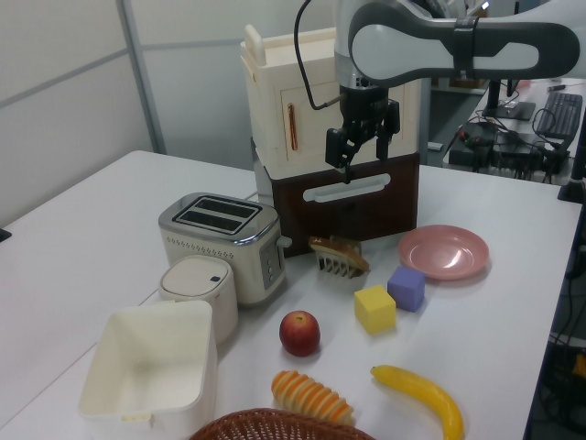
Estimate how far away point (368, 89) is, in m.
0.84
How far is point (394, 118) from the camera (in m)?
0.93
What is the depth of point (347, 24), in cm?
76.0
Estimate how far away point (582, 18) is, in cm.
56.6
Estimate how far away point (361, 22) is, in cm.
66.2
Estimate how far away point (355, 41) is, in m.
0.67
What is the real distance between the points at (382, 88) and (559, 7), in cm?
29.7
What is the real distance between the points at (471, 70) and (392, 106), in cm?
29.0
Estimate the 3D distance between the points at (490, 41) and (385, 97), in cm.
25.8
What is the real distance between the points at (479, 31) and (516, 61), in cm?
5.1
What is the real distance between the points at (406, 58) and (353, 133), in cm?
23.6
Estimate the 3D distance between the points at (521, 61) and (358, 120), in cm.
29.8
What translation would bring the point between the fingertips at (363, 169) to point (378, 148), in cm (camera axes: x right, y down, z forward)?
2.7, -3.6, 1.4
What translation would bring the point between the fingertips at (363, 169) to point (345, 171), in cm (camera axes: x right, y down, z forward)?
-3.5, 0.8, -4.2
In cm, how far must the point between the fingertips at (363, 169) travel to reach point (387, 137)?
6.7
